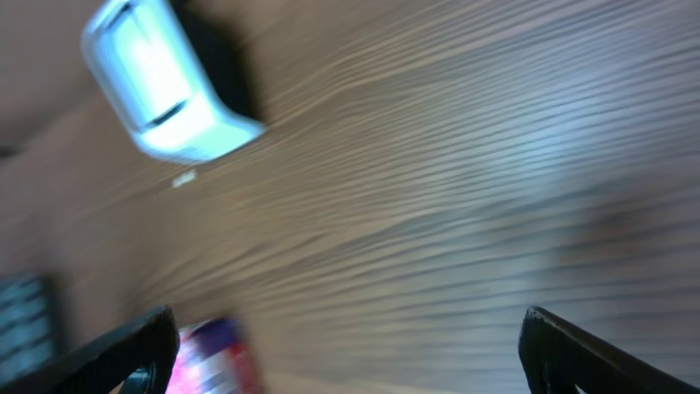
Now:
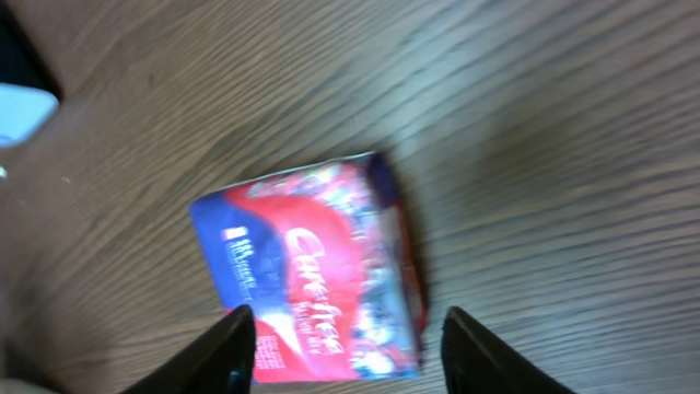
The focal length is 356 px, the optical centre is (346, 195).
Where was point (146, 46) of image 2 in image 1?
[365, 104]
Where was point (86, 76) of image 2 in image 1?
[293, 117]
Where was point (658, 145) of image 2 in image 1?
out of view
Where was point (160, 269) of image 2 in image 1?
[303, 318]
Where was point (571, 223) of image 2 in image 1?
out of view
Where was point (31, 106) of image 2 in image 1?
[237, 135]
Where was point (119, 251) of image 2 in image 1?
[267, 285]
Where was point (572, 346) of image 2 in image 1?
out of view
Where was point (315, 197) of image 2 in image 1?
hidden
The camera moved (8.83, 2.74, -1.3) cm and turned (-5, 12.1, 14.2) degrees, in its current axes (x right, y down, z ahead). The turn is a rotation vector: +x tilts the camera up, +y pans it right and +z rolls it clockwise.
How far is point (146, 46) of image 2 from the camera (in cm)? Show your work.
Match in image 1: (365, 104)
Lens distortion: small
Without the rotation = (365, 104) rotated by (5, -12.1, -14.2) degrees = (261, 76)
Shift in x = 261 - 146 = 115 px
Pixels from centre = 261 - 346 = -85 px
Depth = (focal length * move right - pixels from centre * move ahead) / shift = (356 * 8.83 - (-85) * (-1.3)) / 115 = (3143.48 - 110.5) / 115 = 3032.98 / 115 = 26.4 cm
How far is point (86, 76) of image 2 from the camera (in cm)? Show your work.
Match in image 1: (293, 117)
Lens distortion: small
Without the rotation = (293, 117) rotated by (5, -12.1, -14.2) degrees = (187, 105)
Shift in x = 187 - 86 = 101 px
Pixels from centre = 187 - 346 = -159 px
Depth = (focal length * move right - pixels from centre * move ahead) / shift = (356 * 8.83 - (-159) * (-1.3)) / 101 = (3143.48 - 206.7) / 101 = 2936.78 / 101 = 29.1 cm
